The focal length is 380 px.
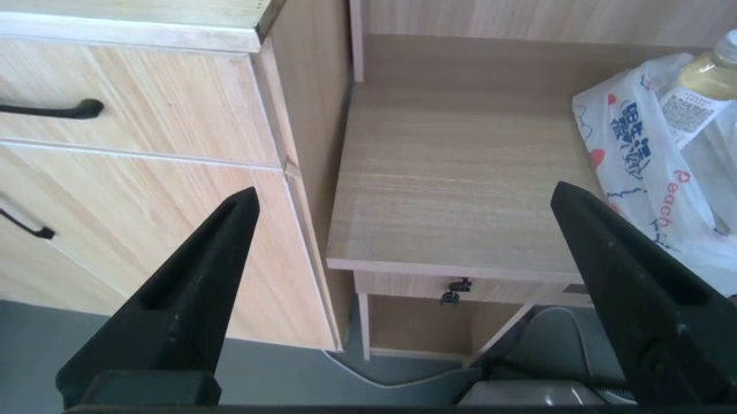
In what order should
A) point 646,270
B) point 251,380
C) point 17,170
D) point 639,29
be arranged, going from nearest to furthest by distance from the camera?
point 646,270
point 17,170
point 639,29
point 251,380

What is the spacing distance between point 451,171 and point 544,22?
1.236 ft

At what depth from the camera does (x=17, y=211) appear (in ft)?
1.837

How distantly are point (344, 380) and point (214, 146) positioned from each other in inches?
33.87

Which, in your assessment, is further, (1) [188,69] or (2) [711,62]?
(2) [711,62]

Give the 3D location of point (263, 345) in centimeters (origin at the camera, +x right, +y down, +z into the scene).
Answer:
(-29.6, 37.8, 110.6)

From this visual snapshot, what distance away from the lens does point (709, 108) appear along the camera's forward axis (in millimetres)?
444

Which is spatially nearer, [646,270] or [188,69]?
[646,270]

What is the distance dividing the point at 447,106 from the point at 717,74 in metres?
0.324

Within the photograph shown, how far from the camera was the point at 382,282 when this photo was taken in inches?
21.23

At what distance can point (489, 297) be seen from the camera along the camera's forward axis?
56.6 cm

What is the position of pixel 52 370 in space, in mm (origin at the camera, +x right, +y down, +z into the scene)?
(-899, 446, 1096)

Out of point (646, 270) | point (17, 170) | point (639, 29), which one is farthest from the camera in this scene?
point (639, 29)

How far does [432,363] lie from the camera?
107.1 cm

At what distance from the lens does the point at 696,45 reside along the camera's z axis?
0.691 metres

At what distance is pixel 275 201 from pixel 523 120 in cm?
40.3

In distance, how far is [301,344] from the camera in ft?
3.283

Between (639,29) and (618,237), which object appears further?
(639,29)

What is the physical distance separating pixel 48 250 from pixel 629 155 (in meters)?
0.949

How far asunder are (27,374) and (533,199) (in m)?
1.416

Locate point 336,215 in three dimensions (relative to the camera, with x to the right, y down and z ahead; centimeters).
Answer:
(-3.7, 0.0, 49.1)

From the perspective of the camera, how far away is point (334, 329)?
87.6cm

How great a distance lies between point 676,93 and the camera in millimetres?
456
